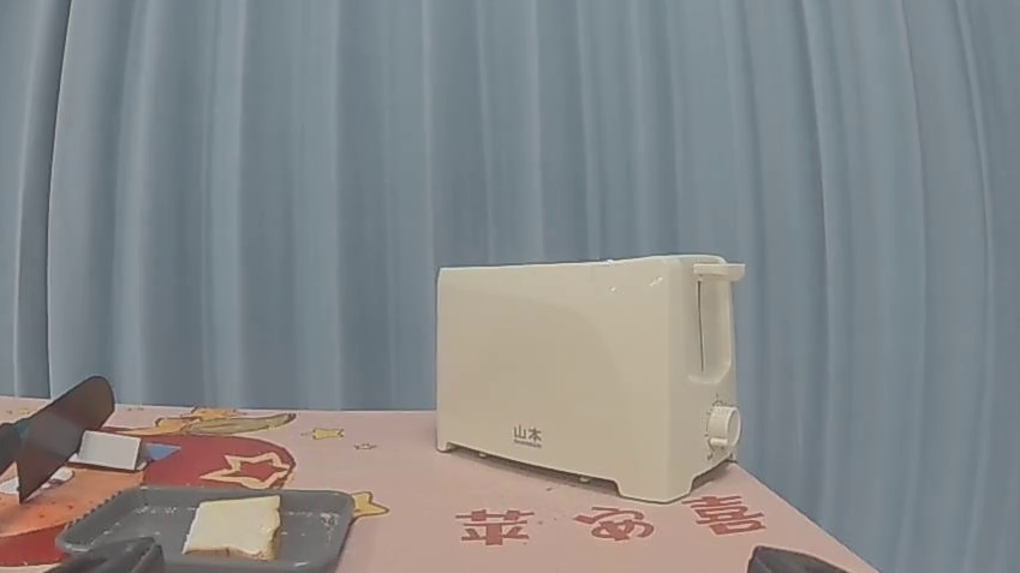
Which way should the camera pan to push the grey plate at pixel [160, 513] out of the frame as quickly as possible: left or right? right
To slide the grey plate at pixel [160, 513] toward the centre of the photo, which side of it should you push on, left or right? left
